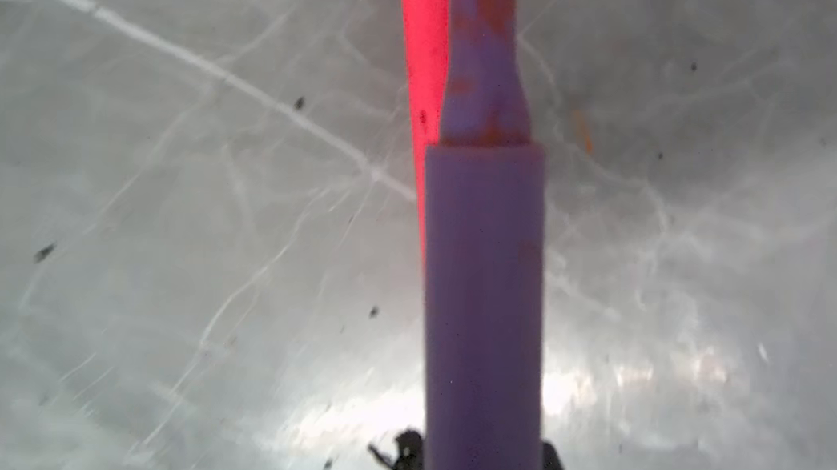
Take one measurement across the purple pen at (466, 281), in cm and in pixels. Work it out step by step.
Physical span ≈ 1.4 cm
Edge pixels: (425, 281), (542, 281)
Apparent span = 542 - 425 = 117 px
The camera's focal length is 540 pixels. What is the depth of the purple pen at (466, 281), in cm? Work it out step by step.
Distance = focal length * physical span / apparent span = 540 * 1.4 / 117 = 6.5 cm
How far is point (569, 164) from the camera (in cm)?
13.8
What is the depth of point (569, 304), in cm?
14.5
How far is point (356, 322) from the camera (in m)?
0.15
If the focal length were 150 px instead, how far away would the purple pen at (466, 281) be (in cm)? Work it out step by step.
Distance = focal length * physical span / apparent span = 150 * 1.4 / 117 = 1.8 cm
